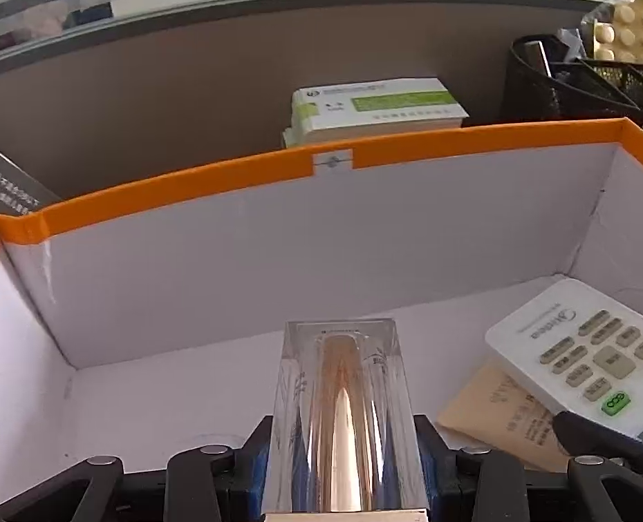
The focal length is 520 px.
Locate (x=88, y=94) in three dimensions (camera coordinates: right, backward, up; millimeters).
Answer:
(-141, -279, 102)

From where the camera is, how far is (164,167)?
32.3cm

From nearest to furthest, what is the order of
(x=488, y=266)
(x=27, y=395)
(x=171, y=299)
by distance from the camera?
(x=27, y=395)
(x=171, y=299)
(x=488, y=266)

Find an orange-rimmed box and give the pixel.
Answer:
[142,190]

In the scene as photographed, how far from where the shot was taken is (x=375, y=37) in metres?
0.291

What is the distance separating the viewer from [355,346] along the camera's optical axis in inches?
5.77

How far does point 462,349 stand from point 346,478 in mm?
150

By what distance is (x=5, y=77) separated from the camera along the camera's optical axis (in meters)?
0.258

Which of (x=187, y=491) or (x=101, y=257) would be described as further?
(x=101, y=257)

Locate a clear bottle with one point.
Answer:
(341, 418)

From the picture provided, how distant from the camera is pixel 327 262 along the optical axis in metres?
0.226

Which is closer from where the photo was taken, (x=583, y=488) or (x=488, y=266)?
(x=583, y=488)

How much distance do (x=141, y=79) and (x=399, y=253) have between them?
0.605ft

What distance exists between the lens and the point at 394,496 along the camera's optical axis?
9.8 cm

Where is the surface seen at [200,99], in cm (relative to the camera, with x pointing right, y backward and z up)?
(-7.4, -29.8, 9.9)

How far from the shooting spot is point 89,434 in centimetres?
21.6

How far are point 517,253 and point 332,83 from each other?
0.498 ft

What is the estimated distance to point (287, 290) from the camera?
233 millimetres

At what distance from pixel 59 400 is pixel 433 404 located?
17.6cm
